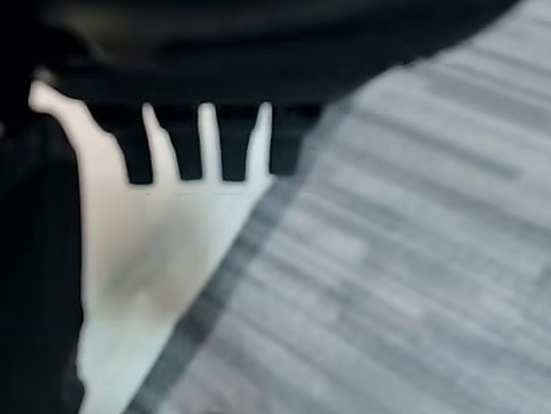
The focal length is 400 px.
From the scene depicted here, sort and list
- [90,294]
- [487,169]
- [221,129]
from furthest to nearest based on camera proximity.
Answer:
[487,169] → [90,294] → [221,129]

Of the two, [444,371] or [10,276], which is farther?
[444,371]

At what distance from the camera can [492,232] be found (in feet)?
2.32

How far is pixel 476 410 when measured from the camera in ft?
2.02

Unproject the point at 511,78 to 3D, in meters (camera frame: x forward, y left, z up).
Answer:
(0.805, -0.442, 0.245)

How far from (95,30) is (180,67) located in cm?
1.4

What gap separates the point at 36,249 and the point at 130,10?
50mm

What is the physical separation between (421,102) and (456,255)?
0.29 metres

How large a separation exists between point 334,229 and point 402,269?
126 millimetres

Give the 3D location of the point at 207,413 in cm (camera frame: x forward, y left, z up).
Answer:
(59.7, 10.1, -30.0)

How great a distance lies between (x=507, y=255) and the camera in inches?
27.21

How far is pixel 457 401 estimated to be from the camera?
62.2cm

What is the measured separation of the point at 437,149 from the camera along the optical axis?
2.511 feet

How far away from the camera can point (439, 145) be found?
767 mm

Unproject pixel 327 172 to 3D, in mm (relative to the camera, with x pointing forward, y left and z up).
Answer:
(765, -95, 66)

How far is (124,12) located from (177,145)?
0.213 ft

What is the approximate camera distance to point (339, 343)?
663mm

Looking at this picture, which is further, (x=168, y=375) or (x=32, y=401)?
(x=168, y=375)

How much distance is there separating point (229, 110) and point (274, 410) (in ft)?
2.10

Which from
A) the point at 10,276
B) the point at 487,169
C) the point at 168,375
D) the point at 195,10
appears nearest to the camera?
the point at 195,10

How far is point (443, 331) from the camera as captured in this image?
2.151 feet

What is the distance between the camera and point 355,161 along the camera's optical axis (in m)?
0.77
